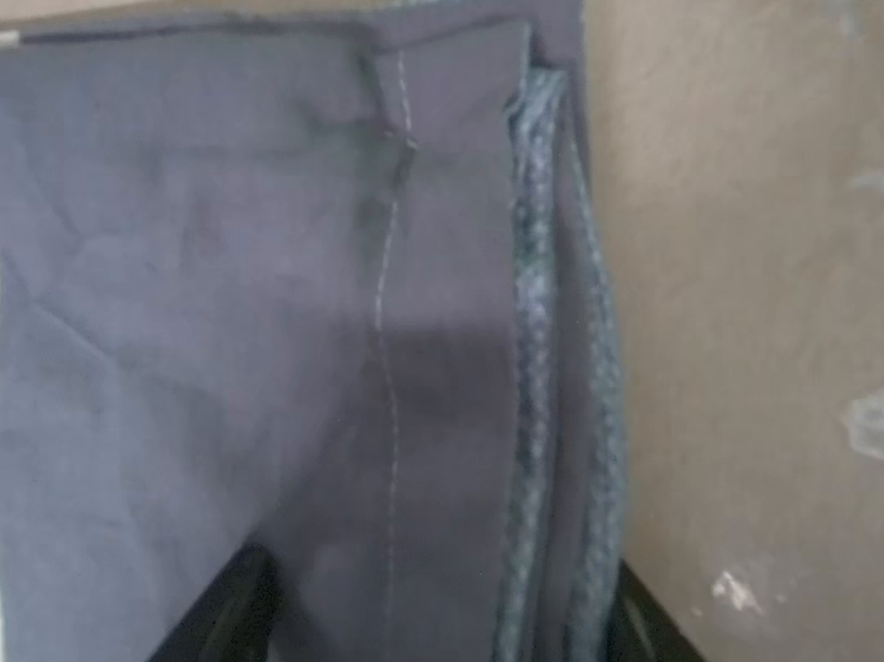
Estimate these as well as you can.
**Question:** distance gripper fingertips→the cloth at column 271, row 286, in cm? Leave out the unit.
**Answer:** 5.5

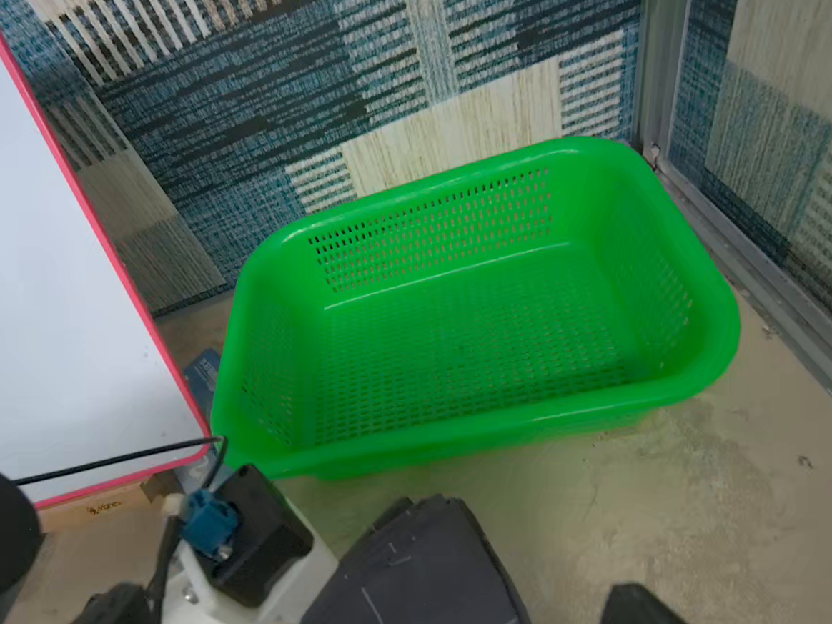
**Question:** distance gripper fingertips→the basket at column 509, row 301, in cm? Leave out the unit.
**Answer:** 41.8

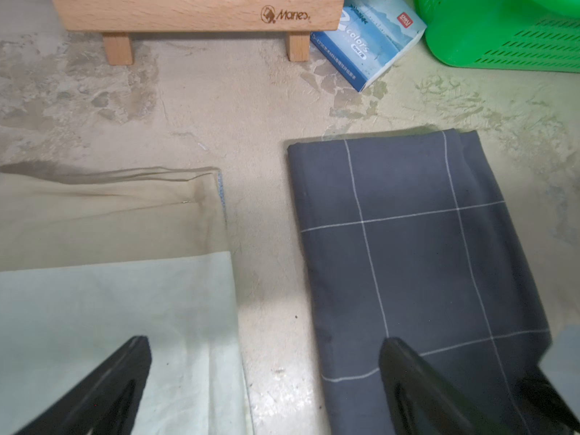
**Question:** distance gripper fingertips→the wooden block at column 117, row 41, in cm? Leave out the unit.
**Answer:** 23.1

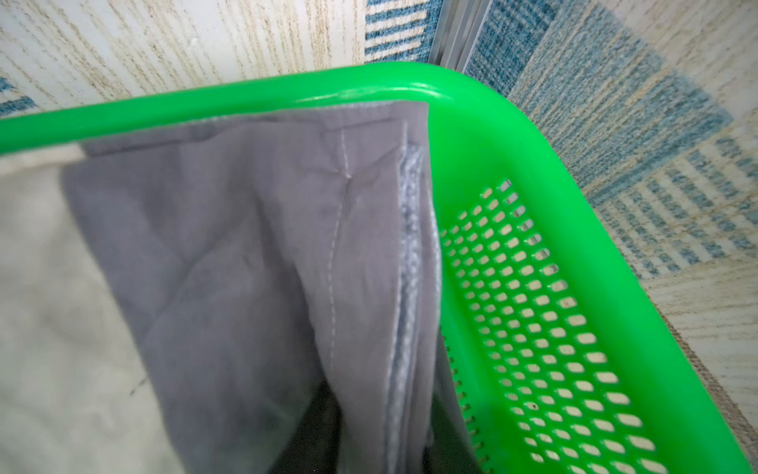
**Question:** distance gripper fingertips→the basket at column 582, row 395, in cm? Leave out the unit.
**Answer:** 9.7

